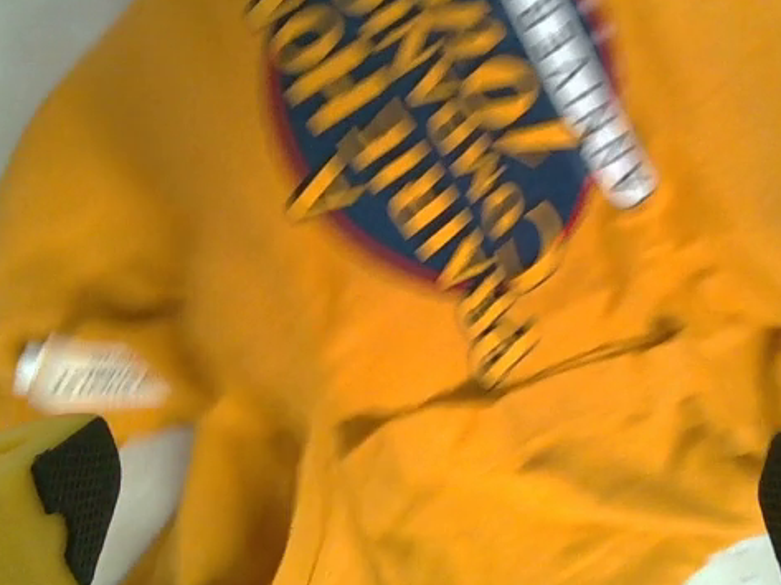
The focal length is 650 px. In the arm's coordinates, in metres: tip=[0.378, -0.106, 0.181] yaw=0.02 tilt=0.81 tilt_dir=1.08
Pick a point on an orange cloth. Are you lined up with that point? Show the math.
Orange cloth: at (461, 442)
Where the gripper would land if it went straight down: (247, 403)
Error right in the picture ≈ 0.082 m
Error up in the picture ≈ -0.016 m
Picture right, in the arm's axes = (cos(yaw), sin(yaw)) = (cos(0.02), sin(0.02)) = (1.000, 0.020)
Picture up, in the arm's axes = (-sin(yaw), cos(yaw)) = (-0.020, 1.000)
Move = error right × picture right + error up × picture up = 0.082 × (1.000, 0.020) + (-0.016) × (-0.020, 1.000) = (0.082, -0.014) m
New position = tip + move = (0.378, -0.106) + (0.082, -0.014) = (0.460, -0.120) m
Distance to move = √(0.082² + (-0.014)²) = 0.083 m
Lined up (within 0.02 m)? 0.083 ≥ 0.02, so no
